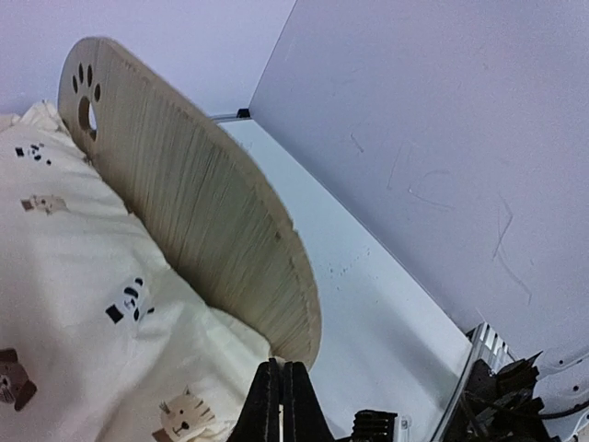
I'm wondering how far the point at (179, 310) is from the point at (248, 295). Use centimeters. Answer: 4.3 cm
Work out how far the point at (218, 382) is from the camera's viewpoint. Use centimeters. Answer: 14.9 cm
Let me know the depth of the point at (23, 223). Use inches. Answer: 5.5 in
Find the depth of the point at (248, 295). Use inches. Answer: 7.3 in
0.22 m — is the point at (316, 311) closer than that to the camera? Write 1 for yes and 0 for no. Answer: 1
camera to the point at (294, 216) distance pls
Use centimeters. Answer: 55.6 cm
